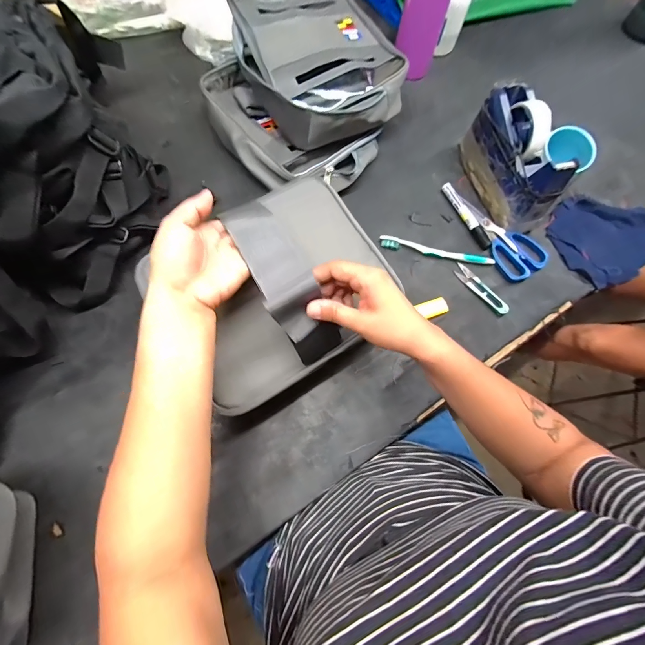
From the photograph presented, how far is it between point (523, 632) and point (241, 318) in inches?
12.28

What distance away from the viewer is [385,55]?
0.51m

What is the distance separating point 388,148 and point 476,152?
0.15 m

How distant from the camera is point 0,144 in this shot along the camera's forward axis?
27.7 cm

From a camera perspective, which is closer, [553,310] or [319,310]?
[319,310]

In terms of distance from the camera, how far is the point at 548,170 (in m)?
0.43

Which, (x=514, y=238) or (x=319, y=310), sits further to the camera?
(x=514, y=238)

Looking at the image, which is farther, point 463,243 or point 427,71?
point 427,71

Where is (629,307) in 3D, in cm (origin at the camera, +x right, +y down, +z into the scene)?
(120.3, -5.9, 121.8)

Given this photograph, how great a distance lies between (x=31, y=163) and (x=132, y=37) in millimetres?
545

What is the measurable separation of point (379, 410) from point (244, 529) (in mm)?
213

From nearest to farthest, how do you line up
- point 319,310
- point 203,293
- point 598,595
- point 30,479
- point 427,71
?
point 598,595 < point 203,293 < point 319,310 < point 30,479 < point 427,71

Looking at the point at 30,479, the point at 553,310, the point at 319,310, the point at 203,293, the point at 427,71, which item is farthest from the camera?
the point at 427,71

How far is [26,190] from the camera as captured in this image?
32.1 centimetres

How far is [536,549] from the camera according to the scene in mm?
207

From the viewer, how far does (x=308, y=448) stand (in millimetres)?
393

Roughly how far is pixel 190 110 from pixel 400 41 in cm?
41.4

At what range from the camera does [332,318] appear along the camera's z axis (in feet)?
0.96

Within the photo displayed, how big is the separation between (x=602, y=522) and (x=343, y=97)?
0.58 meters

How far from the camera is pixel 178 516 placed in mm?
221

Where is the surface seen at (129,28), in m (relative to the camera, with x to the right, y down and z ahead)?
(-0.390, -0.594, 0.627)

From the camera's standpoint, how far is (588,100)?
0.77 metres

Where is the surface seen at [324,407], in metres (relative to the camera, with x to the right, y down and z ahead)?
(0.003, 0.112, 0.411)
